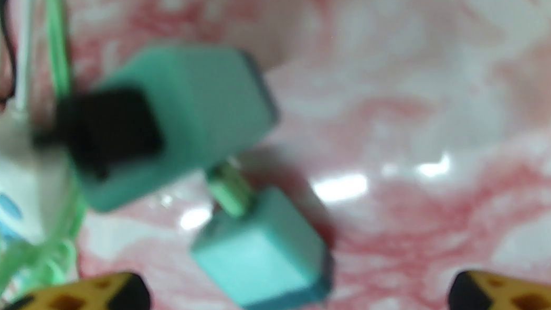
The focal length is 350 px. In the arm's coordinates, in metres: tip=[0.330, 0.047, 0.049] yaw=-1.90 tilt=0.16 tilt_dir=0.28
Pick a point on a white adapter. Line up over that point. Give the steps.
White adapter: at (27, 182)
Where the gripper would land: (315, 221)
Error right in the image ≈ -0.121 m
Error up in the image ≈ 0.019 m
Image right, in the arm's axes = (cos(yaw), sin(yaw)) = (cos(-1.90), sin(-1.90)) = (-0.323, -0.946)
Image up, in the arm's axes = (-sin(yaw), cos(yaw)) = (0.946, -0.323)
Move = error right × image right + error up × image up = -0.121 × (-0.323, -0.946) + 0.019 × (0.946, -0.323) = (0.057, 0.108) m
Target = tip + move = (0.330, 0.047) + (0.057, 0.108) = (0.387, 0.155) m
Length of the move = √(0.057² + 0.108²) = 0.122 m
Lined up before moving (within 0.02 m)? 0.122 ≥ 0.02, so no
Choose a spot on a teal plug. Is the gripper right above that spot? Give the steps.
Teal plug: at (258, 248)
Where the gripper would land: (315, 221)
Error right in the image ≈ -0.018 m
Error up in the image ≈ 0.001 m
Image right, in the arm's axes = (cos(yaw), sin(yaw)) = (cos(-1.90), sin(-1.90)) = (-0.323, -0.946)
Image up, in the arm's axes = (-sin(yaw), cos(yaw)) = (0.946, -0.323)
Move = error right × image right + error up × image up = -0.018 × (-0.323, -0.946) + 0.001 × (0.946, -0.323) = (0.007, 0.017) m
Target = tip + move = (0.330, 0.047) + (0.007, 0.017) = (0.337, 0.064) m
Length of the move = √(0.007² + 0.017²) = 0.018 m
Lined up (within 0.02 m)? 0.018 < 0.02, so yes
